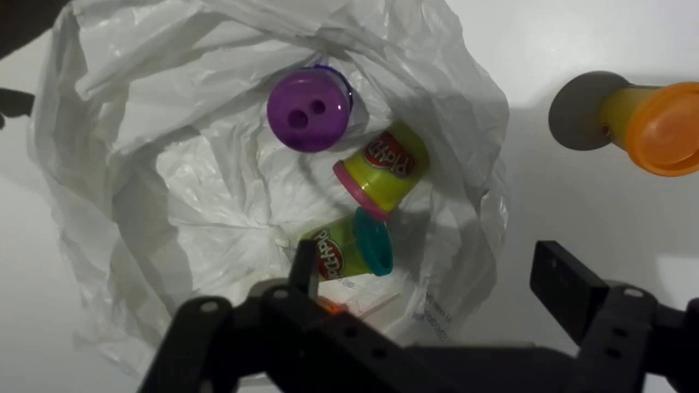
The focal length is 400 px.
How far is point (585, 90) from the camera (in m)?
0.260
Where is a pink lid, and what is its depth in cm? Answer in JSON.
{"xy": [360, 193], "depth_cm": 24.4}
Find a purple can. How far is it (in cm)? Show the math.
Position in the image: (309, 112)
Opposite edges: (273, 134), (347, 87)
Span in pixels = sqrt((347 - 273)**2 + (134 - 87)**2) = 88 px
Real span ~ 4.8 cm
Depth = focal length * real span / span in pixels = 400 * 4.8 / 88 = 21.8 cm
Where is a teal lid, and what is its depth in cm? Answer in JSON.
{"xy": [375, 243], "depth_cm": 26.0}
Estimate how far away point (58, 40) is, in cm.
20.8
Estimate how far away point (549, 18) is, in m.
0.246
